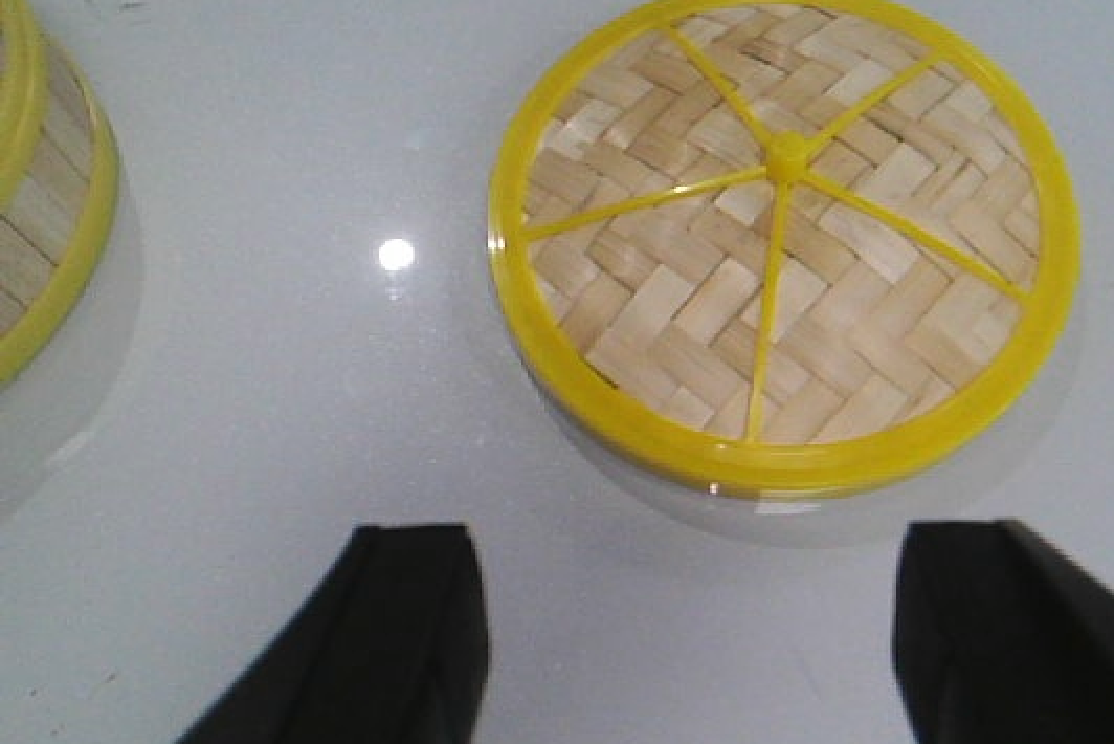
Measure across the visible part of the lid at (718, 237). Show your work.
Real span ≈ 21.6 cm
Edge pixels: (491, 237), (1077, 237)
Span in the image = 1077 - 491 = 586 px
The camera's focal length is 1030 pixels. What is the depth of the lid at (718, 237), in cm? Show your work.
Distance = focal length × real span / span in the image = 1030 × 21.6 / 586 = 38.0 cm
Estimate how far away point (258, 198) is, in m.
0.407
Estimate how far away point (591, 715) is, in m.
0.325
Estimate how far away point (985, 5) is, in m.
0.458
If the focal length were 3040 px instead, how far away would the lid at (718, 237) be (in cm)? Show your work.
Distance = focal length × real span / span in the image = 3040 × 21.6 / 586 = 112.1 cm
